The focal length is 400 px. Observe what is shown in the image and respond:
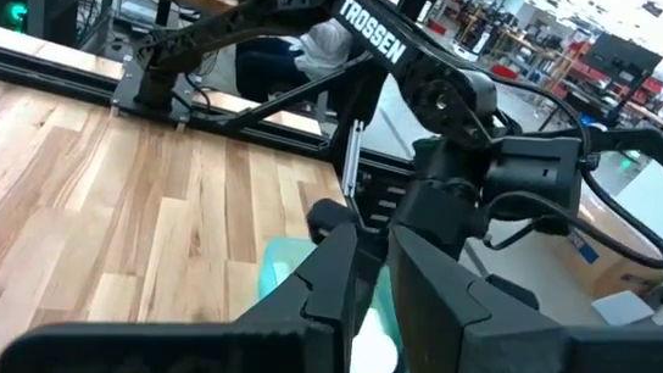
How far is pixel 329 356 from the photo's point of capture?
6.1cm

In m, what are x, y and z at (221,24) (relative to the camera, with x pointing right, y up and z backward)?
(-0.154, 0.227, -0.550)

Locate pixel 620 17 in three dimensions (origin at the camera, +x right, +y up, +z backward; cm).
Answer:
(327.2, 190.7, -430.1)

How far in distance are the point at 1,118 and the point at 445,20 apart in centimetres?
576.5

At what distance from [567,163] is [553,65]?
5.44 metres

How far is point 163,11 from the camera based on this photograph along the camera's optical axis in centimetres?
281.6

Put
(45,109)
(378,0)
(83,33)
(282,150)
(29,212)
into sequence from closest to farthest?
(378,0), (29,212), (45,109), (282,150), (83,33)

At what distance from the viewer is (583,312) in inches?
93.69

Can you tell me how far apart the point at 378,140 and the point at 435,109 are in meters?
2.98

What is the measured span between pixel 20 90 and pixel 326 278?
29.20 inches

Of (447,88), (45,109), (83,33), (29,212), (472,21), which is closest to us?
(447,88)

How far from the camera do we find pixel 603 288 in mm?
2540

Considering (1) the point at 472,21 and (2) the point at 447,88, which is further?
(1) the point at 472,21

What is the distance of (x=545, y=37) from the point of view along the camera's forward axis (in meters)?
4.88

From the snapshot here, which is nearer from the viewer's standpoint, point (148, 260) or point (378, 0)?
point (378, 0)

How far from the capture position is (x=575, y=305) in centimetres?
242.0

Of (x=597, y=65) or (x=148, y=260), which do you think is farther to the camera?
(x=597, y=65)

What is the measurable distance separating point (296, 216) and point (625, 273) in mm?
2713

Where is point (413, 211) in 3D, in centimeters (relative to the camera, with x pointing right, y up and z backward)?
(6.4, -1.9, -30.7)

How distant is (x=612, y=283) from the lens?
2.52 meters

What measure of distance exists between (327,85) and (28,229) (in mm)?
494

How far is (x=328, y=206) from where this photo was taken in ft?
1.08

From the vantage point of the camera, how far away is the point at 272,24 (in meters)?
0.48
